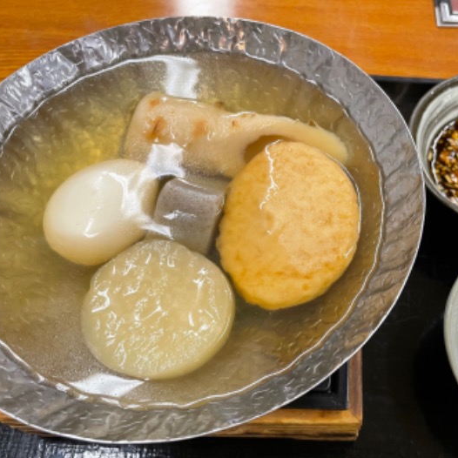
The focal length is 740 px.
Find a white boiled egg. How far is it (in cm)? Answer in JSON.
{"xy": [100, 211], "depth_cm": 34.2}
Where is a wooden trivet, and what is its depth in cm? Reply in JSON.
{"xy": [279, 418], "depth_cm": 32.3}
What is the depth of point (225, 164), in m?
0.361
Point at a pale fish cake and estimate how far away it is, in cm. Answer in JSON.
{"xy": [287, 226], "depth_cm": 32.5}
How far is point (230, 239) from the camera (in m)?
0.339
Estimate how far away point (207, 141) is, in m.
0.360
